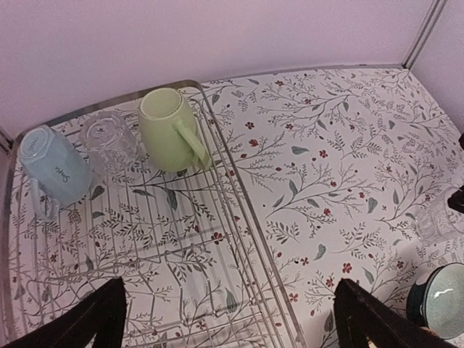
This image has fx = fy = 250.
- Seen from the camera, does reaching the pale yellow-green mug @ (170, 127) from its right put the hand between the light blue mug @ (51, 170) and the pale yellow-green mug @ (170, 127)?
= no
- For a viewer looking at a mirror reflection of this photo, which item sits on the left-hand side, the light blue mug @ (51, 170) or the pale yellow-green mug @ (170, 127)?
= the pale yellow-green mug
